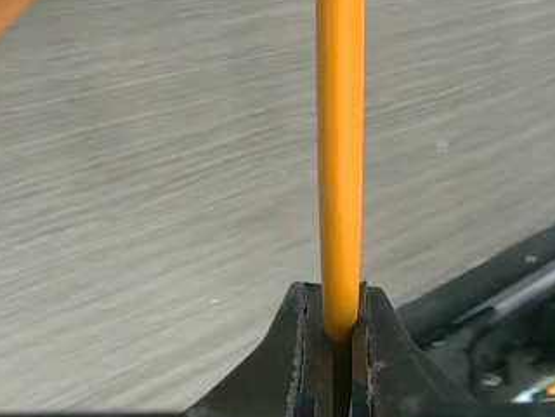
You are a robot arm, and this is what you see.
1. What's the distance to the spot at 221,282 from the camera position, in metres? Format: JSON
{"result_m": 0.370}
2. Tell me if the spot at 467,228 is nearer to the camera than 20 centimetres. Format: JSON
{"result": false}
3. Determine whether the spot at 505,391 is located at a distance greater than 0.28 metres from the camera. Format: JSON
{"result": true}
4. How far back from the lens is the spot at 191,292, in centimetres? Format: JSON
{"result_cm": 36.1}
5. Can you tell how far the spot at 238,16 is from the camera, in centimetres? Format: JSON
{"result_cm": 35.7}
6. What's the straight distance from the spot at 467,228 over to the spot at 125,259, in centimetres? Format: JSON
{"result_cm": 25.7}
